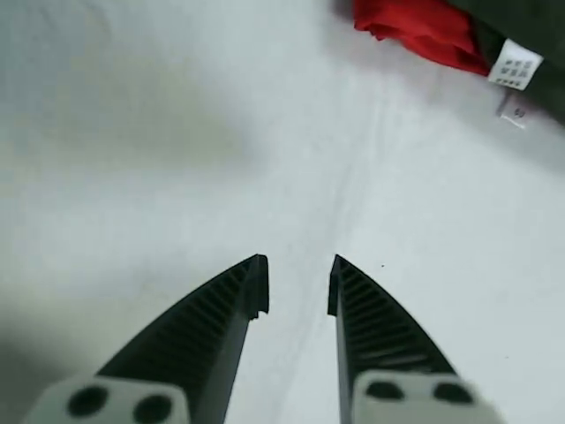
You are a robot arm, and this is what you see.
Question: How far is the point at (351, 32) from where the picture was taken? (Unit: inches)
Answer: 6.1 in, roughly.

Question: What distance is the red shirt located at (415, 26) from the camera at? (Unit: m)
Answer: 0.134 m or so.

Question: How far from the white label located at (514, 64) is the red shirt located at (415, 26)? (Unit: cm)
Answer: They're about 3.5 cm apart.

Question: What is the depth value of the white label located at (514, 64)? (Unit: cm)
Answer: Depth: 13.4 cm.

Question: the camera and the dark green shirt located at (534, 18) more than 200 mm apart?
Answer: no

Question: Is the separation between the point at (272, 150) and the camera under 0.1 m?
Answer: no

